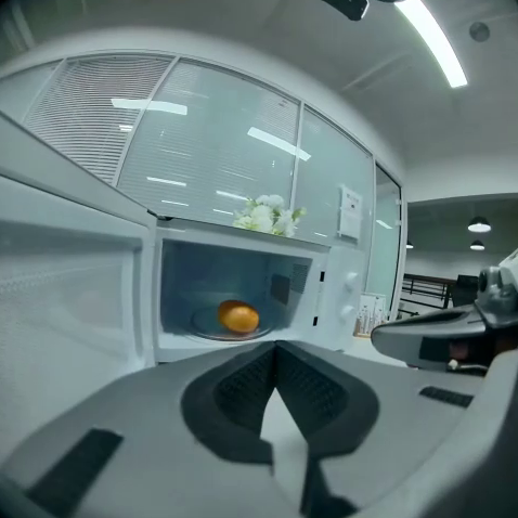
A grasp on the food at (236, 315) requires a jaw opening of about 8.1 cm.
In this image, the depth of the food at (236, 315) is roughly 30.4 cm.
